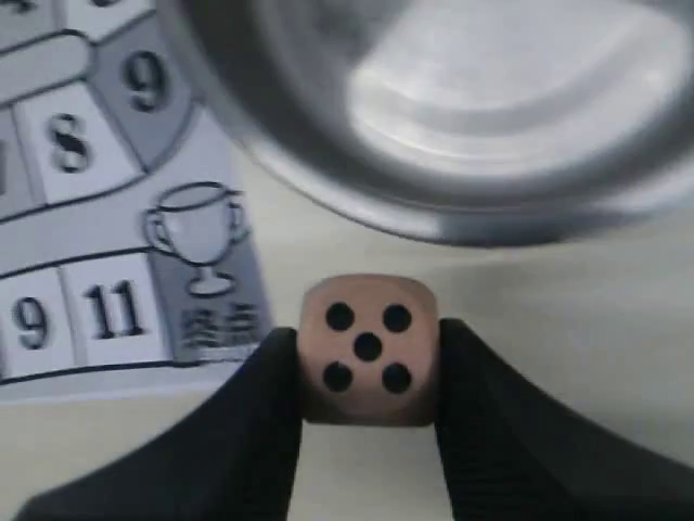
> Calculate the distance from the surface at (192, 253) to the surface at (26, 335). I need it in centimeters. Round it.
Around 10 centimeters
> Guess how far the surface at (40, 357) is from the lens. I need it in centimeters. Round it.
Around 24 centimeters
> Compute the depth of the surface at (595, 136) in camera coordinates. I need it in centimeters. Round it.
Around 16 centimeters
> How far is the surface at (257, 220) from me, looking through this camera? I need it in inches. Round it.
Around 8 inches
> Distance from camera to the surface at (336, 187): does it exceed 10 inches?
No
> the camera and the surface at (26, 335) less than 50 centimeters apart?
Yes
